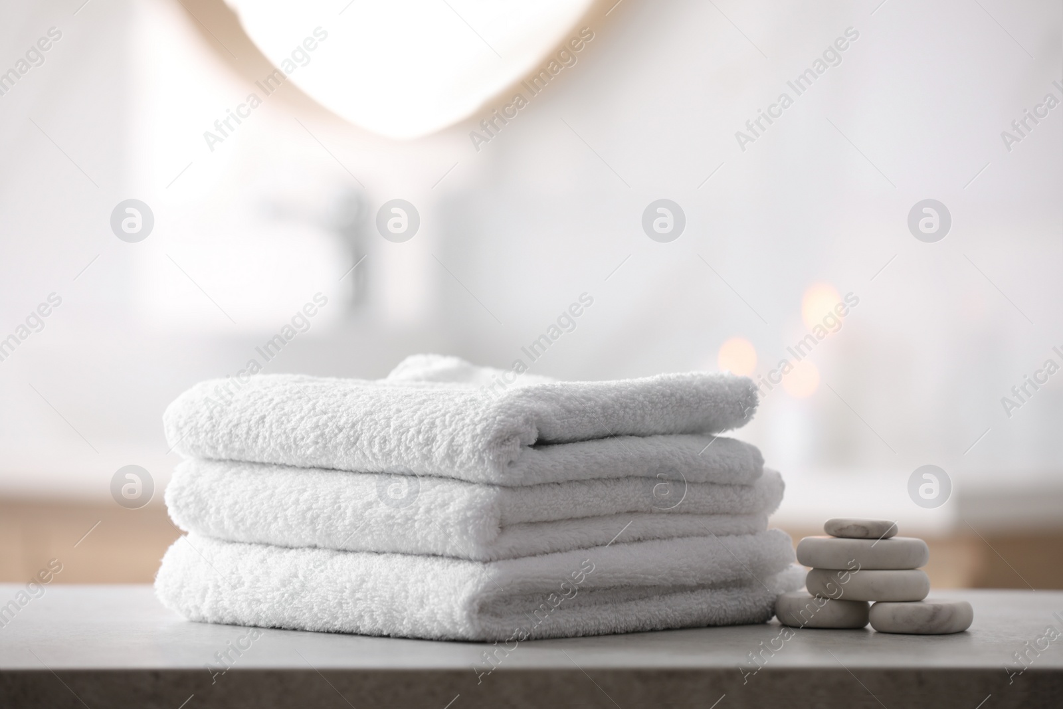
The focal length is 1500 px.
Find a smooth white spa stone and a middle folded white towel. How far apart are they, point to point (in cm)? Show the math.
Smooth white spa stone: at (862, 553), depth: about 71.8 cm
Middle folded white towel: at (455, 510), depth: about 65.0 cm
Offset across the image: about 19.3 cm
Depth offset = 71.8 - 65.0 = 6.8 cm
Total distance = sqrt(offset across the image^2 + depth offset^2) = sqrt(19.3^2 + 6.8^2) = 20.5 cm
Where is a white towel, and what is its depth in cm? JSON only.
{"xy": [480, 588], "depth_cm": 64.5}
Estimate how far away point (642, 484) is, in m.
0.714
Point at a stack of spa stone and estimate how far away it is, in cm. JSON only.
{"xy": [866, 581], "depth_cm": 71.5}
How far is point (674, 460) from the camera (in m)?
0.720
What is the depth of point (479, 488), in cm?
65.6
